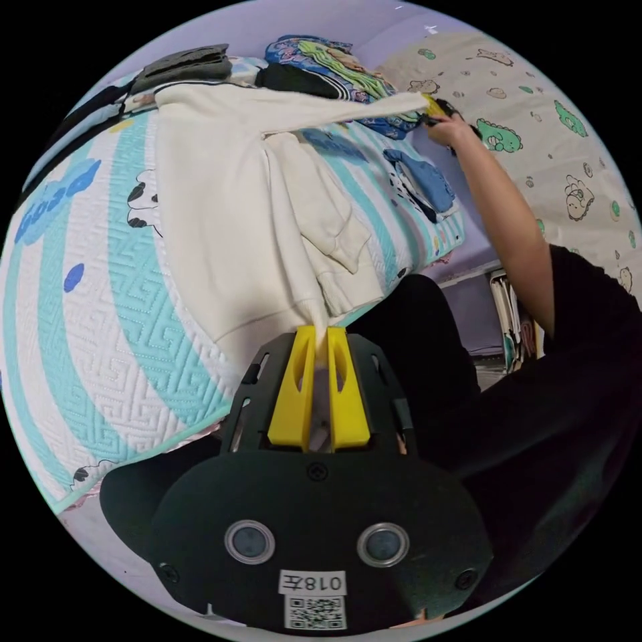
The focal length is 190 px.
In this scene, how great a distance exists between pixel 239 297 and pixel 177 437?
0.660 feet

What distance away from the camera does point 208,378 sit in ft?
0.651

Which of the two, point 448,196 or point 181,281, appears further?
point 448,196

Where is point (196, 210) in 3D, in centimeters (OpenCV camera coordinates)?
(-16.0, -14.6, 17.8)

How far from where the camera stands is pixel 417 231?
54.5 cm

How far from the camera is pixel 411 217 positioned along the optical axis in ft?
1.809

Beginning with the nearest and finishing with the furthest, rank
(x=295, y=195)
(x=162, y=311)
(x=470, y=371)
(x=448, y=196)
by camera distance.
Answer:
1. (x=162, y=311)
2. (x=295, y=195)
3. (x=470, y=371)
4. (x=448, y=196)

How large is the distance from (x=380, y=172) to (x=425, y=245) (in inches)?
12.79

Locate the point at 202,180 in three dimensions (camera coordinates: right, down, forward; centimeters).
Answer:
(-16.3, -19.8, 17.5)

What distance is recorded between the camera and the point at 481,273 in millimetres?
755

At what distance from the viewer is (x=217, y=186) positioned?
0.612 feet

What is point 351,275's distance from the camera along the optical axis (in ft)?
0.968

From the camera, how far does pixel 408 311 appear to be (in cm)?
42.3

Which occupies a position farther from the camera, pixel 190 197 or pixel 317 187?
pixel 317 187

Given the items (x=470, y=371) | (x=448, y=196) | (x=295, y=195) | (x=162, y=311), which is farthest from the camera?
(x=448, y=196)

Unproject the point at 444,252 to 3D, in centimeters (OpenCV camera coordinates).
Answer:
(56.0, -34.5, 73.1)

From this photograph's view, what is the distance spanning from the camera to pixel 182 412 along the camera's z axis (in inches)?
6.91

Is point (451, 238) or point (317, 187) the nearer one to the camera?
point (317, 187)

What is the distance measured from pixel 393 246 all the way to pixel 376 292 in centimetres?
20.3

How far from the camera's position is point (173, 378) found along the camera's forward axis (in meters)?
0.167

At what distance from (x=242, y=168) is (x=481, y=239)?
1.301 m

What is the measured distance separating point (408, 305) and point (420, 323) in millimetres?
55

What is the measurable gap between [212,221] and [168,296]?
0.361ft
